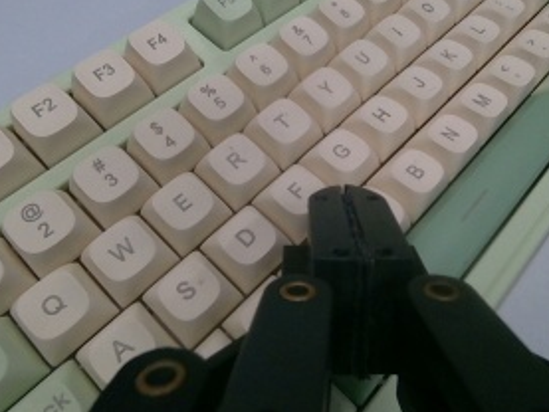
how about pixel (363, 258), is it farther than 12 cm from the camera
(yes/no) No
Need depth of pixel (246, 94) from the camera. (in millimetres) 132 mm
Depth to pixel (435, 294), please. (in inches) 2.6 in
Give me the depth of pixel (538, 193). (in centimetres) 12.4 cm
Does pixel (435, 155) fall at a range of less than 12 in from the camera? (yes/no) Yes
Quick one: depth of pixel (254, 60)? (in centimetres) 13.4 cm
